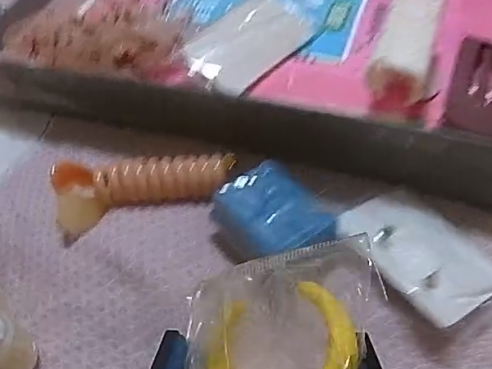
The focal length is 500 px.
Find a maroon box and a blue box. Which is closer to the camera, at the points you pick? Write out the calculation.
Maroon box: at (485, 86), depth ≈ 21.5 cm
Blue box: at (271, 209), depth ≈ 18.1 cm
Depths: 18.1 < 21.5
Closer to the camera: blue box
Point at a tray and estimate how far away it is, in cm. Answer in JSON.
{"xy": [271, 127], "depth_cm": 20.9}
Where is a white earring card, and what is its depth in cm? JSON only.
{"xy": [435, 271], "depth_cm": 17.3}
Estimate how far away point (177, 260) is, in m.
0.20
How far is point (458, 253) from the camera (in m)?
0.18
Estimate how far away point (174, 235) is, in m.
0.20
